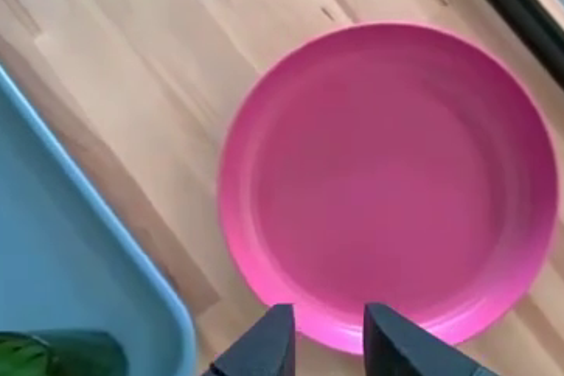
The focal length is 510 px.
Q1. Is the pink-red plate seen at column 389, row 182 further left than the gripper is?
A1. nope

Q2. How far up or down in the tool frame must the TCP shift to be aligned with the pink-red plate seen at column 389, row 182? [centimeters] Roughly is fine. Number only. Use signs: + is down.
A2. 4

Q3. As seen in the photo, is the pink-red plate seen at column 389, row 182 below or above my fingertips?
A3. above

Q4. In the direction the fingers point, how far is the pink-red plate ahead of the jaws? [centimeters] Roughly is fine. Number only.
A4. 29

